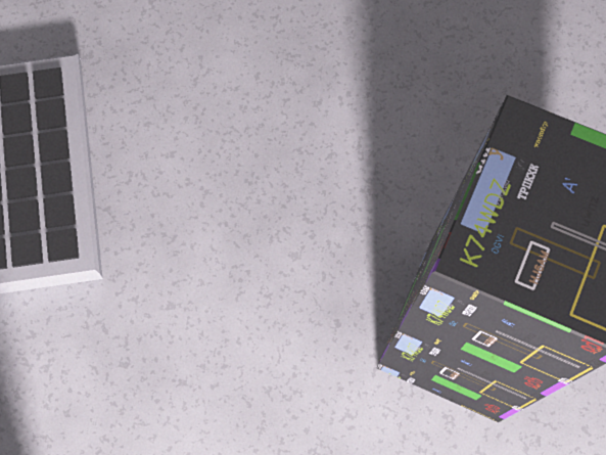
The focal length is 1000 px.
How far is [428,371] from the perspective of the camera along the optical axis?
477 mm

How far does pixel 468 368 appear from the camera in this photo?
43.9 cm

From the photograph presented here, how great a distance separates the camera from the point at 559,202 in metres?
0.348

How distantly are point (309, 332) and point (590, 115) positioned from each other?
20.1cm

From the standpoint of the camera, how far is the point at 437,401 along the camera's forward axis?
518mm

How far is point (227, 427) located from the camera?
1.674 feet

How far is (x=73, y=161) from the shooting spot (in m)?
0.537

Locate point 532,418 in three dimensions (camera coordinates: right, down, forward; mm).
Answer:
(117, 97, 517)

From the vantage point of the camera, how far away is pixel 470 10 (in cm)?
58.7

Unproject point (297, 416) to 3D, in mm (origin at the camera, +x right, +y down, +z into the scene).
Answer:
(-3, 97, 513)

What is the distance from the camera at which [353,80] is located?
1.875ft
